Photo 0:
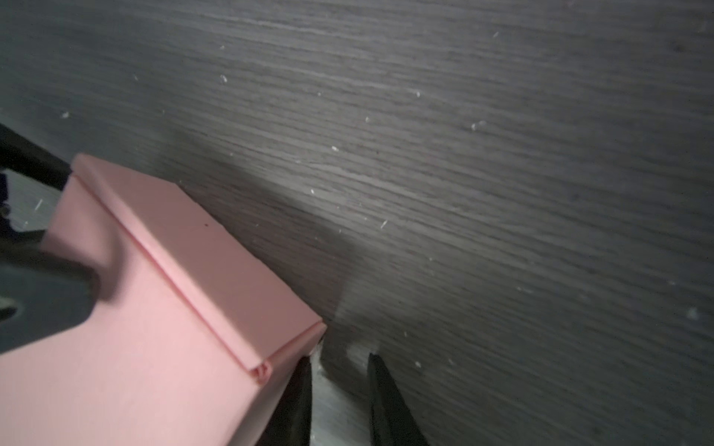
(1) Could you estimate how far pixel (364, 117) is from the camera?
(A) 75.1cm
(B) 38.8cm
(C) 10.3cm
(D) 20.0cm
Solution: C
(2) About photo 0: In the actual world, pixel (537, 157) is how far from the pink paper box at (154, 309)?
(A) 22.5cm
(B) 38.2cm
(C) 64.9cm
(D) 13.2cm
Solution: D
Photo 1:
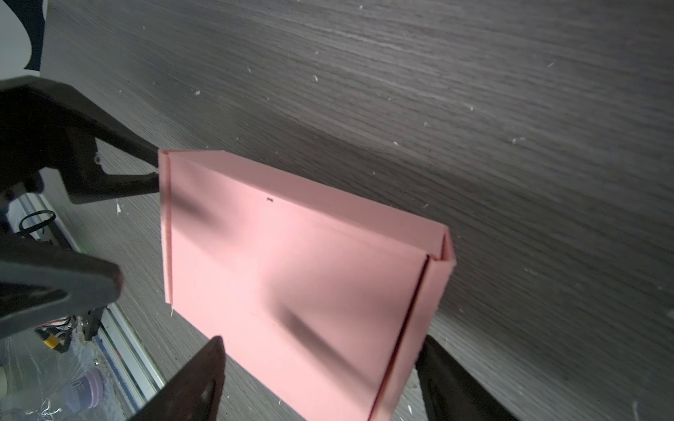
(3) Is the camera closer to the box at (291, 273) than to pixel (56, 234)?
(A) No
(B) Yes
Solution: B
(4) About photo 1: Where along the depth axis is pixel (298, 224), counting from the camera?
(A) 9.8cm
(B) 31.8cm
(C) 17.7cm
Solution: A
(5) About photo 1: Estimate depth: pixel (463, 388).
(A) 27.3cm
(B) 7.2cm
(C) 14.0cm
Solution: B
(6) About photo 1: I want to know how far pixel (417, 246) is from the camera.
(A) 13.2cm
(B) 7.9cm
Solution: B
